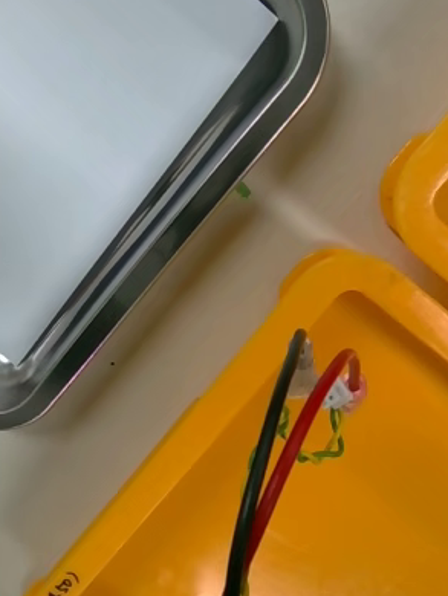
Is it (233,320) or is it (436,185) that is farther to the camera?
(233,320)

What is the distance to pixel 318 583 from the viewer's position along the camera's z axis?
1.103 feet

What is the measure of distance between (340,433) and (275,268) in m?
0.093

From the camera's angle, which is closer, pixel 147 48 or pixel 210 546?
pixel 147 48

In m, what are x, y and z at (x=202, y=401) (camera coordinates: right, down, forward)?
(-0.009, 0.043, 0.247)

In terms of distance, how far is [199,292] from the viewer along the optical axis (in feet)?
1.000

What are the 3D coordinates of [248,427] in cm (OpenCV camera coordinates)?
(1.3, 6.9, 31.6)

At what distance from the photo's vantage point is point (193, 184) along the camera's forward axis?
0.271m

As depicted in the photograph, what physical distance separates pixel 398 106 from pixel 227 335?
134 millimetres

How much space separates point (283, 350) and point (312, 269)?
34 millimetres

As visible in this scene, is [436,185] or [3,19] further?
[3,19]

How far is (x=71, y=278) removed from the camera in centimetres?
30.3

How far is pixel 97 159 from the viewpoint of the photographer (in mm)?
289

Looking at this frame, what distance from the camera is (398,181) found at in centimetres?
22.3

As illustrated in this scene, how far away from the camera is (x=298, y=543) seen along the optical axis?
331 millimetres

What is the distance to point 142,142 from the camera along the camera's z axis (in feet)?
0.938

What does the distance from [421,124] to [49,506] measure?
11.06 inches

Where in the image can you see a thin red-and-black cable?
[282, 465]
